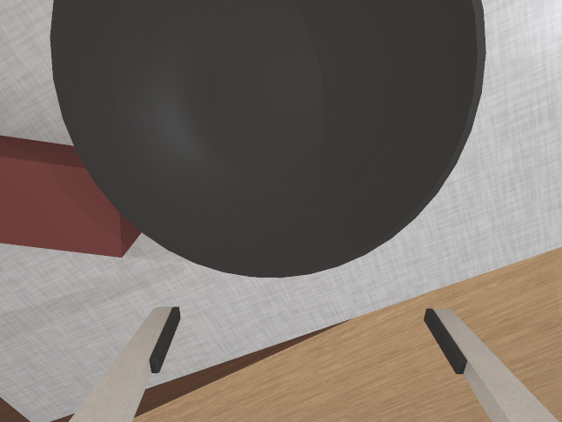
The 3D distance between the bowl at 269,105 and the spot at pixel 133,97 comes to 2.5 inches.
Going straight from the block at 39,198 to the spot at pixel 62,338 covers 5.3 inches.
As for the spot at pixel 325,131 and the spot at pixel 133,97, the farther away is the spot at pixel 325,131.
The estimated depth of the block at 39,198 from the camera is 6.2 inches.
